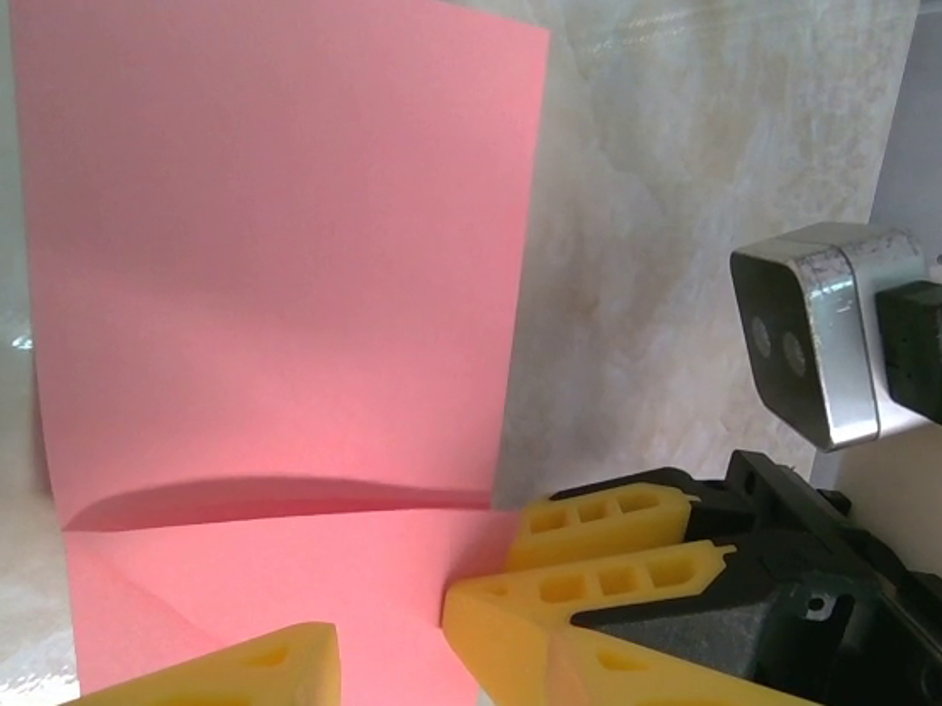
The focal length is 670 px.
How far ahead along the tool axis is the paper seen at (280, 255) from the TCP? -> 6.5cm
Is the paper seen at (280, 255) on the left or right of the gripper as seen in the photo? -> left
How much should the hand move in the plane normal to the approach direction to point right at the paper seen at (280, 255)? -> 3.3cm left, 4.1cm up
